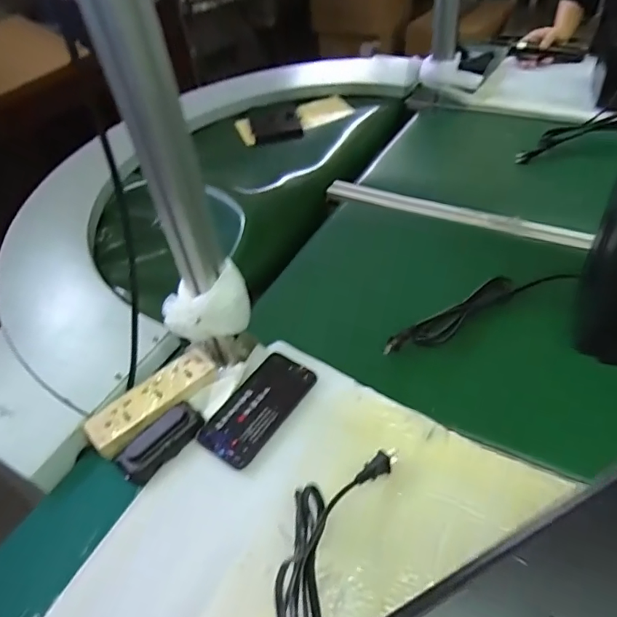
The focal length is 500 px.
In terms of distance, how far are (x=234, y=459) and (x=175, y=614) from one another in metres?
0.159

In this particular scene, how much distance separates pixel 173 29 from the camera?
2094 mm

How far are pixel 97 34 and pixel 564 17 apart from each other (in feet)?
4.672

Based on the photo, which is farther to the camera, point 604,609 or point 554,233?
point 554,233

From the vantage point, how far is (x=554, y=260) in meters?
0.800

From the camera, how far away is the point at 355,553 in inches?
19.09

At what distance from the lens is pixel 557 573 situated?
0.982 ft

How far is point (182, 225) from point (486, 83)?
111.7 cm

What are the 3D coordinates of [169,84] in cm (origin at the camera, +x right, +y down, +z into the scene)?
(-12.2, -19.6, 43.5)

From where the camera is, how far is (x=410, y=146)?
3.681 feet

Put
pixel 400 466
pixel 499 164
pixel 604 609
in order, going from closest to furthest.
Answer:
pixel 604 609 → pixel 400 466 → pixel 499 164

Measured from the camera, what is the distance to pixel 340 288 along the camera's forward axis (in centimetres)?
83.7

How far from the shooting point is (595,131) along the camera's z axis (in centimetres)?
98.0

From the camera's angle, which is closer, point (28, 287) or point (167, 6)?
point (28, 287)

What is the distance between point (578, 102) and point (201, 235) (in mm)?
1101

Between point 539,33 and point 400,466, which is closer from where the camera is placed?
point 400,466

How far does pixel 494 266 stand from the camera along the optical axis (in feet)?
2.739

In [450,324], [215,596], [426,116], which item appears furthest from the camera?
[426,116]

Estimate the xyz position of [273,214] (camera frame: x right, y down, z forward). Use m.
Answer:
(-0.064, -0.171, 0.907)

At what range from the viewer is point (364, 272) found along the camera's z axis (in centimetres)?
84.5

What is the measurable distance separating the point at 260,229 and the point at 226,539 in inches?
20.93

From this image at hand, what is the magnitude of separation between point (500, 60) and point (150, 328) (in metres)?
1.161

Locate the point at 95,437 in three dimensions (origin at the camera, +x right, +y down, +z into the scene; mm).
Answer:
(-252, 153, 590)
